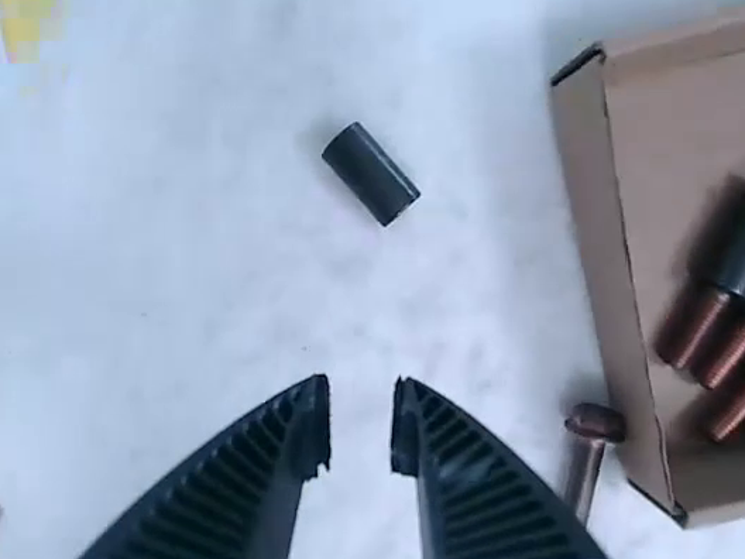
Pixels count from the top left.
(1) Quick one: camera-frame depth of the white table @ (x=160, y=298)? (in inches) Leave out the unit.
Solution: 9.2
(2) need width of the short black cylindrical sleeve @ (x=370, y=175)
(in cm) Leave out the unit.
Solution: 1.7
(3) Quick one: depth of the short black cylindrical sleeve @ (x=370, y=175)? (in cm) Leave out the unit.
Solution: 22.1
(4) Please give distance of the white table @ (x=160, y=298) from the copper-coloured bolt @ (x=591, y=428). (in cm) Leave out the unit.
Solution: 16.4
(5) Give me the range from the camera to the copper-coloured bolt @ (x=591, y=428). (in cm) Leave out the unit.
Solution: 23.2
